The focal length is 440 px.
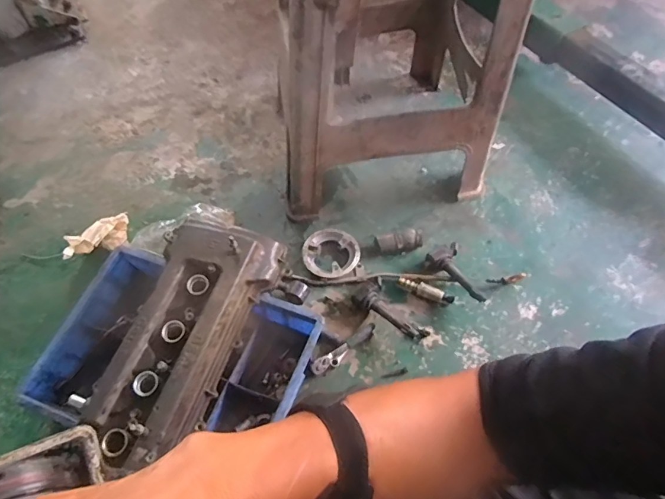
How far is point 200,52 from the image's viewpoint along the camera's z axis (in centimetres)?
126.9

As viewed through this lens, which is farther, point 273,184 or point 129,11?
point 129,11

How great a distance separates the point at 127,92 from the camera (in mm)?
1251

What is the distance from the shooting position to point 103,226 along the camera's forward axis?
0.926 meters

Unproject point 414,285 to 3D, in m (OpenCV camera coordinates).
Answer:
(0.162, 0.072, 0.887)

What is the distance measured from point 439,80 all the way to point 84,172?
0.977 meters

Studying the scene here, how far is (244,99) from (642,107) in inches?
37.45

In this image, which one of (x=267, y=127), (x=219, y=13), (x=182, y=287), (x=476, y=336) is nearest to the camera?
(x=182, y=287)

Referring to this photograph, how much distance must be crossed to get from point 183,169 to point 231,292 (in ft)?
1.618

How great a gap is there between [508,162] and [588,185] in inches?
7.17

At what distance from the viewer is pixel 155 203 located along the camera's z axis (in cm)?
101.1

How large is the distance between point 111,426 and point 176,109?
862mm

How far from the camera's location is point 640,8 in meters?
1.298

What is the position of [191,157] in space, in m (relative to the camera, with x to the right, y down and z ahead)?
(-0.354, -0.231, 1.076)

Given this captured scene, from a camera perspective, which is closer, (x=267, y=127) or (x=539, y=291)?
(x=539, y=291)

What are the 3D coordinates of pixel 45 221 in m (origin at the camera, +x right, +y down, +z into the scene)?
(-0.682, -0.067, 0.999)

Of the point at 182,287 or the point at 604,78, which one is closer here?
the point at 182,287

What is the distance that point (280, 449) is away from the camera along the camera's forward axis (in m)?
0.230

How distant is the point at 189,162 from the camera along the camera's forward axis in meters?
1.068

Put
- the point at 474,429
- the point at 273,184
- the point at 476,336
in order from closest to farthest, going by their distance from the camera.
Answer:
1. the point at 474,429
2. the point at 476,336
3. the point at 273,184

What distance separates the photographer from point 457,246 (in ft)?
3.019

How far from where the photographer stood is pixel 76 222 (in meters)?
0.991

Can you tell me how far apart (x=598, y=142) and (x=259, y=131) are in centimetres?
84.1
